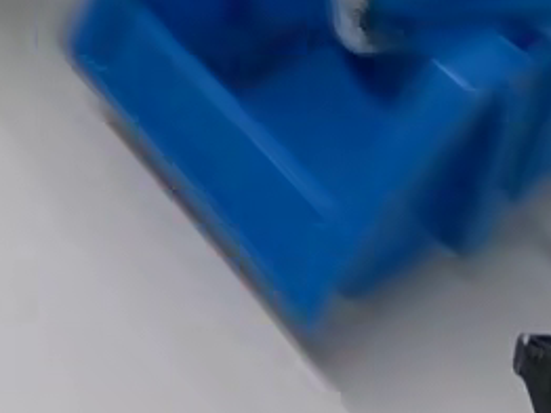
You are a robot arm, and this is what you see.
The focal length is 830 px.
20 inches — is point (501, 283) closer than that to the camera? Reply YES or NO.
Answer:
YES
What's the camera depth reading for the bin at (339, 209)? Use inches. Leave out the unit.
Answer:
7.4
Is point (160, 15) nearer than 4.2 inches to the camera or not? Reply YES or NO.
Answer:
NO
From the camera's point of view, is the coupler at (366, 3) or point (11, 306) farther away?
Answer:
coupler at (366, 3)
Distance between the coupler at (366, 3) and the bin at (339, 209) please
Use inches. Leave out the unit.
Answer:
3.7
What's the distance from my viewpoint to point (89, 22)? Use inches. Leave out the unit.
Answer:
9.3
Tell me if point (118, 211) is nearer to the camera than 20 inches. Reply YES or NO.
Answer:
YES
